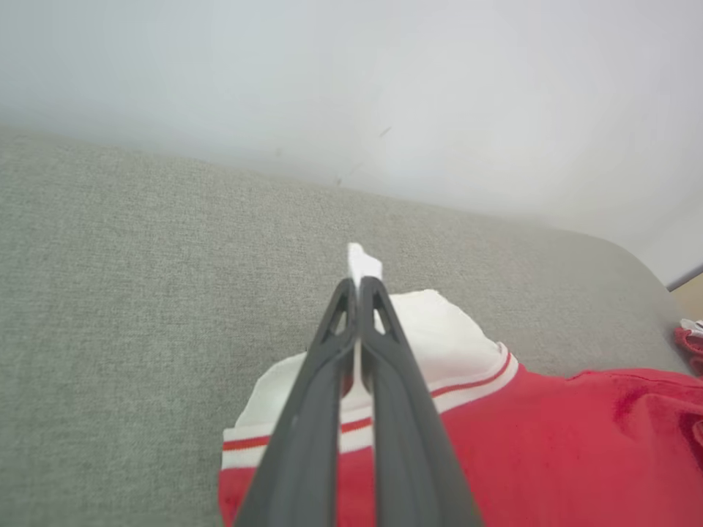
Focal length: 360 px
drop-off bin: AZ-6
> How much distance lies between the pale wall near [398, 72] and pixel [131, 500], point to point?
449 millimetres
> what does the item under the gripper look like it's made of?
some kind of soft fabric
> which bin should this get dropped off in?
it should go in bin AZ-6.
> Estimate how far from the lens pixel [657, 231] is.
Estimated at 812 millimetres.
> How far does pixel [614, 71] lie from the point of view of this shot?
Its depth is about 480 millimetres.
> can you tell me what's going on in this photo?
a dark gripper is pinching a bit of white cloth from a red and white fabric item lying on a grey surface, with a pale wall behind.
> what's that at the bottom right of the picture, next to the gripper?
it's a piece of red fabric with white trim, probably a garment.
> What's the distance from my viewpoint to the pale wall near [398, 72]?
Depth: 419 millimetres.
